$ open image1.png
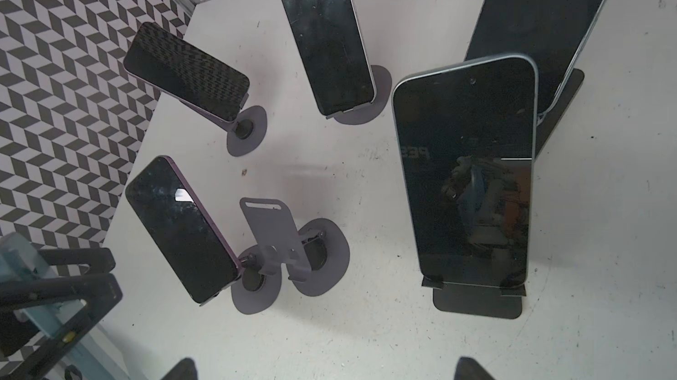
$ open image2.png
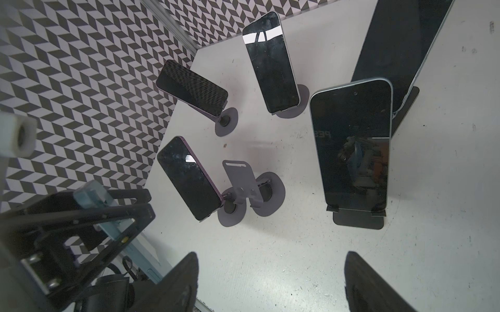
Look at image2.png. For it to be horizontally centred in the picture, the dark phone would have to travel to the left.
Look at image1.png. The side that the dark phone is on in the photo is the right.
